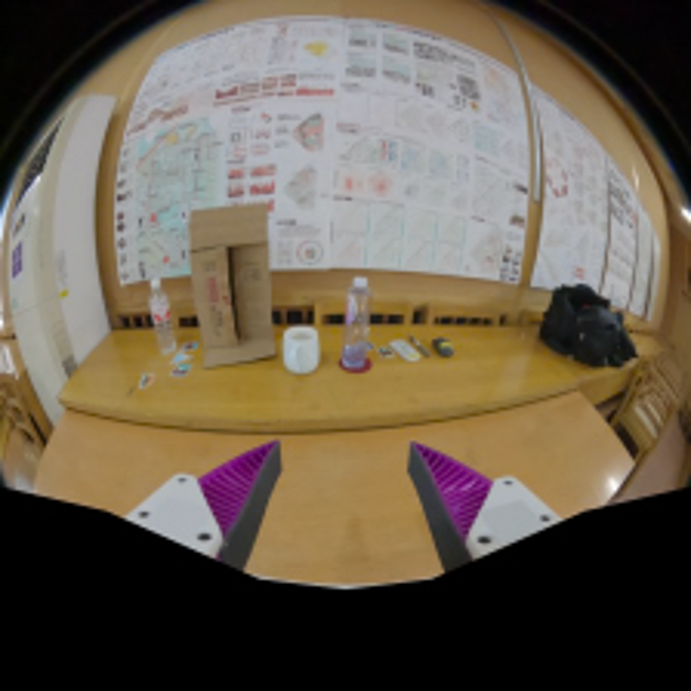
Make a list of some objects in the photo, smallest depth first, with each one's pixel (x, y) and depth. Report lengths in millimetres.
1. clear plastic bottle: [356, 300], 608 mm
2. cardboard box: [226, 245], 617 mm
3. white mug: [300, 347], 619 mm
4. clear plastic bottle: [158, 306], 633 mm
5. wooden chair: [325, 310], 927 mm
6. wooden chair: [436, 313], 993 mm

